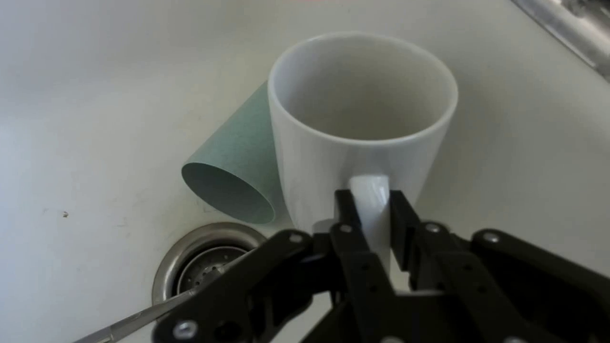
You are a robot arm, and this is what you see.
**Question:** Going left to right through the image, is the drain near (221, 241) the first of the white mug and the drain you would count?
a) yes
b) no
**Answer:** a

**Question:** To swap the drain and the white mug, which way should someone at the camera slide the white mug, right or left?
a) left
b) right
**Answer:** a

**Question:** In the OpenGL convention, where the camera looks down the negative z axis, which object has the more negative z value, the drain or the white mug?
a) the white mug
b) the drain
**Answer:** b

